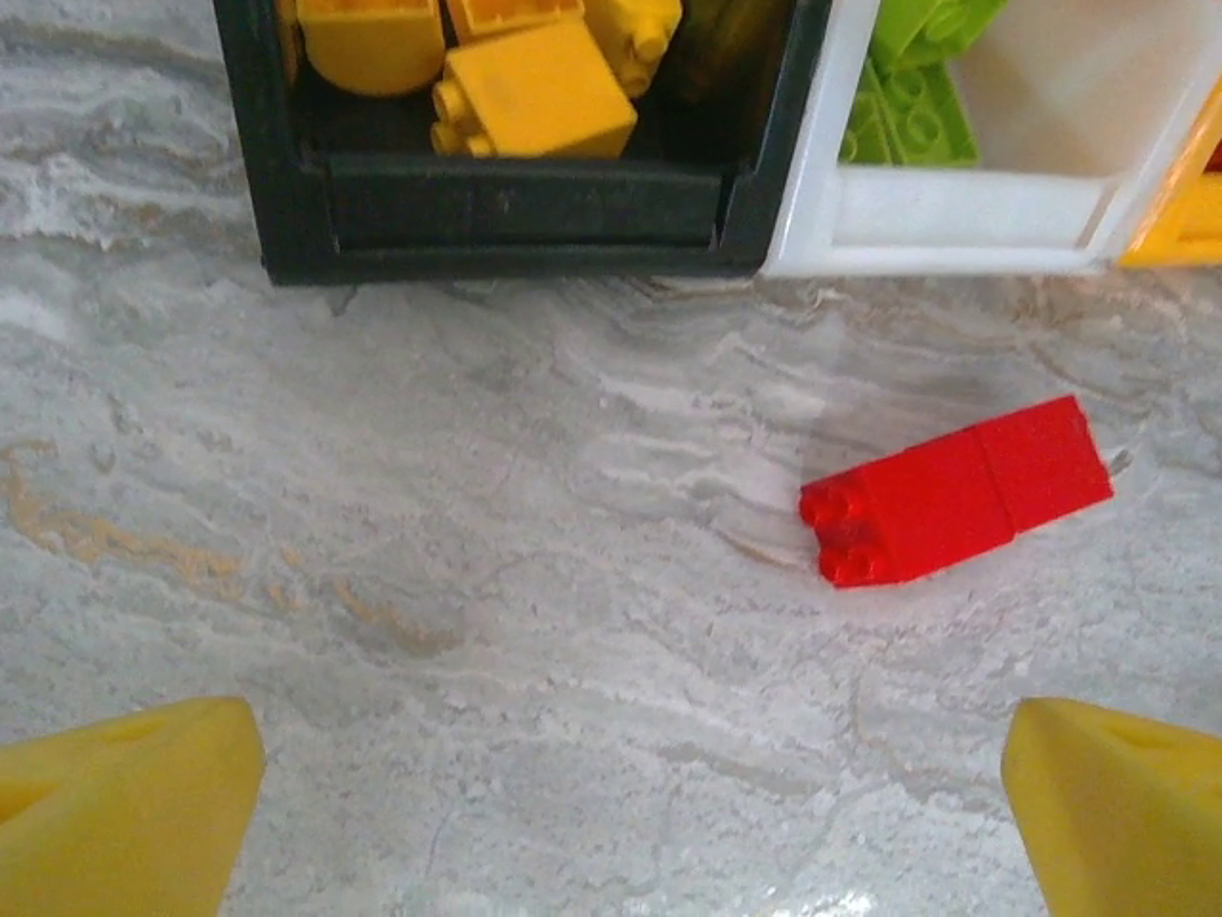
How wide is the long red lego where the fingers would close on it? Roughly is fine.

about 0.03 metres

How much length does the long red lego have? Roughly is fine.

about 0.08 metres

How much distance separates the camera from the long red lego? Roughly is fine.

about 0.20 metres

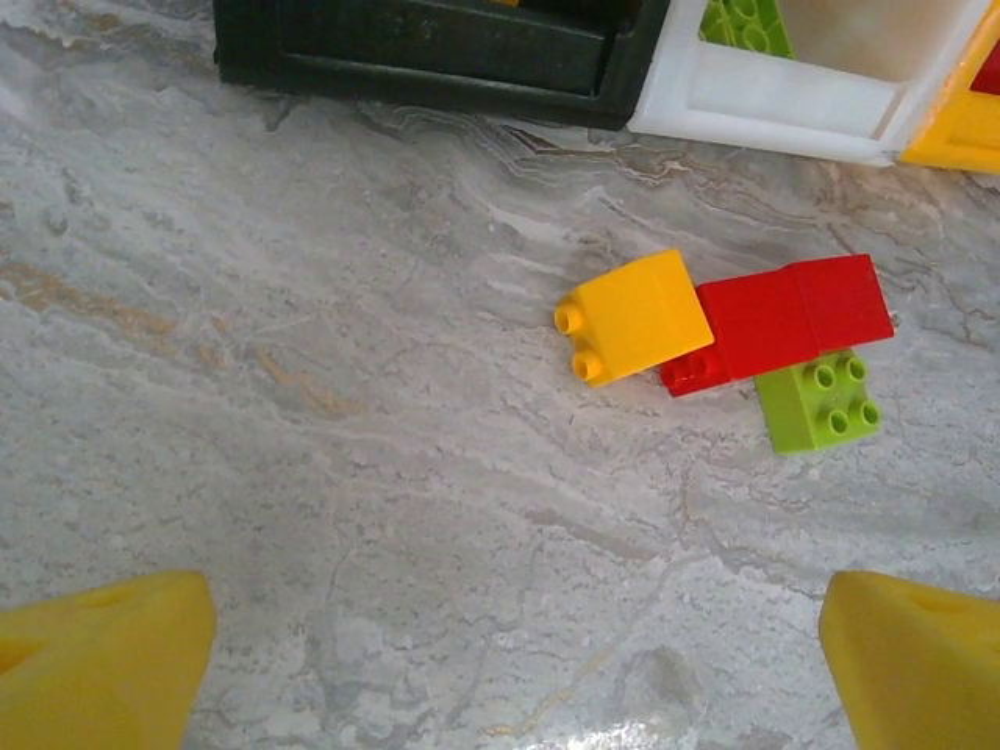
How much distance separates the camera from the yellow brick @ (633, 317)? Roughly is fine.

about 0.18 metres

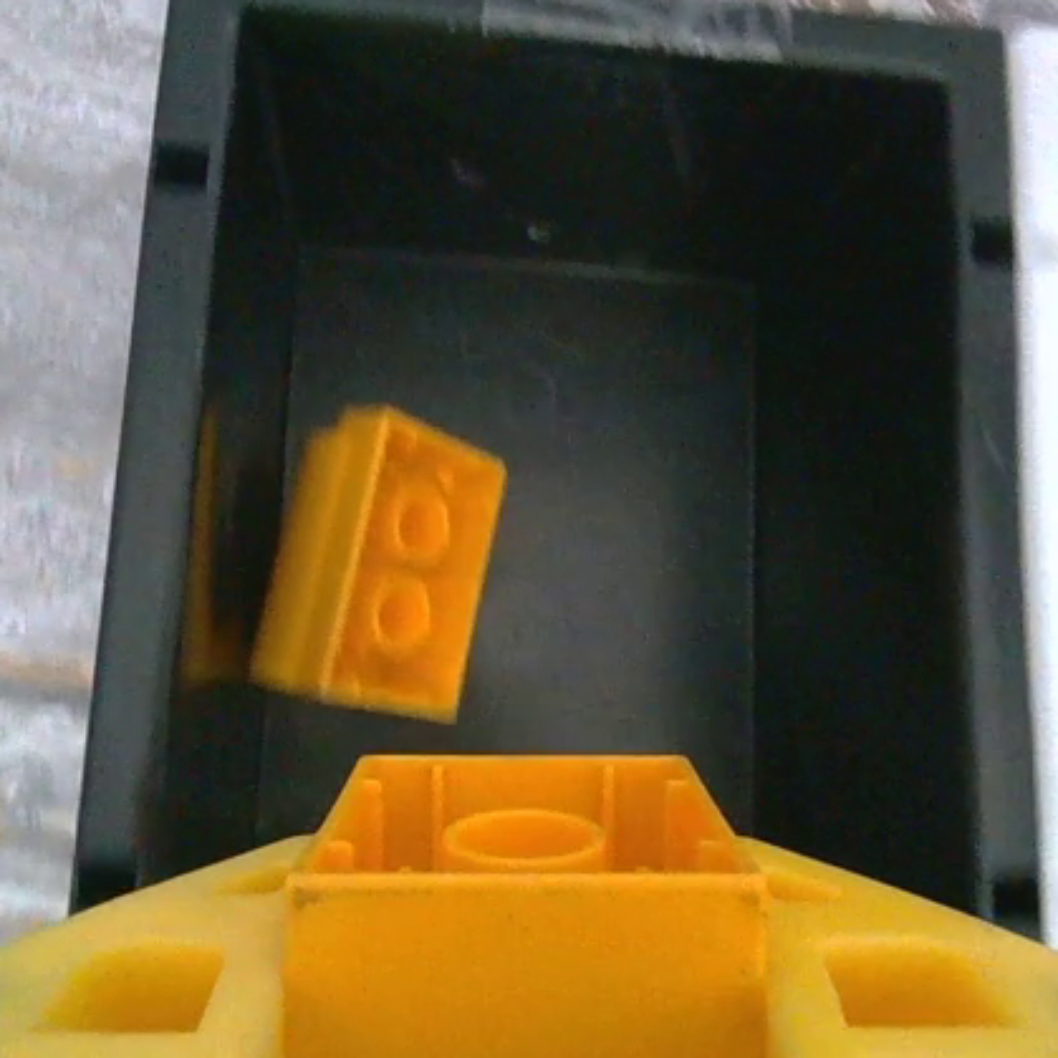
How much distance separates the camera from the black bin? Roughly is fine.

about 0.12 metres

